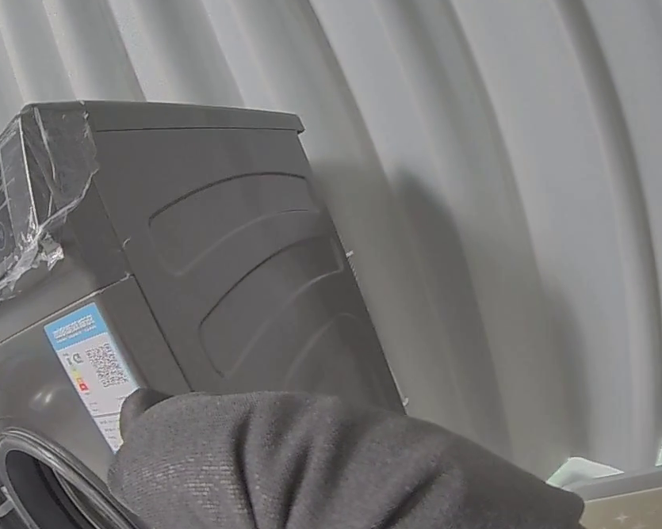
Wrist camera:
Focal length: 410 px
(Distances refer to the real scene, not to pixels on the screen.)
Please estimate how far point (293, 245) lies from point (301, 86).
375 mm
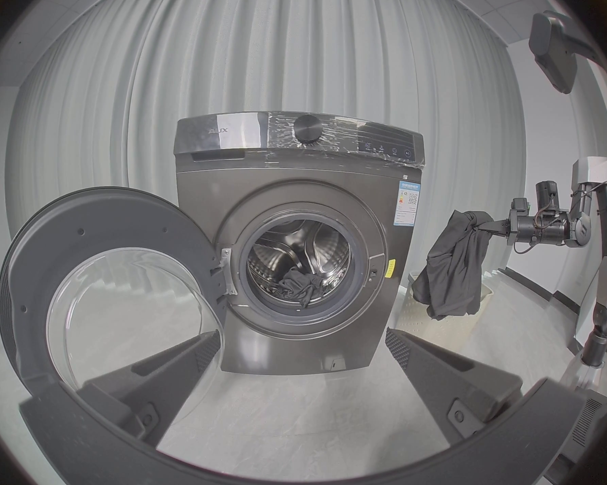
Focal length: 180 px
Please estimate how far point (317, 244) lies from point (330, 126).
479 mm
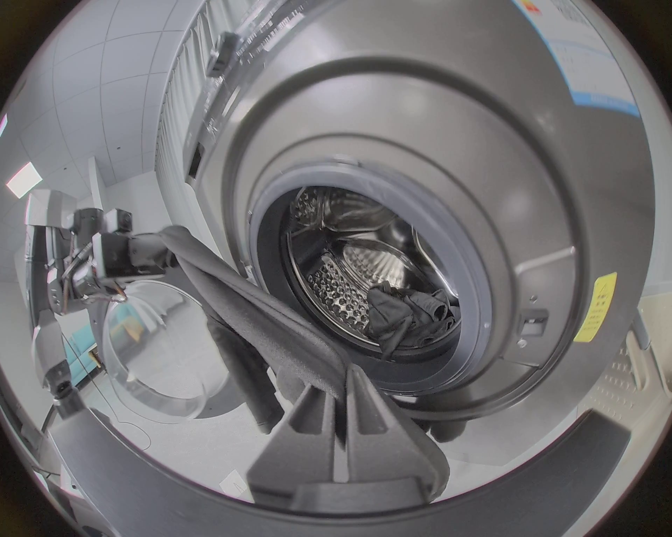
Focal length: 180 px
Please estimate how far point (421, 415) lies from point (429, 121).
344 mm
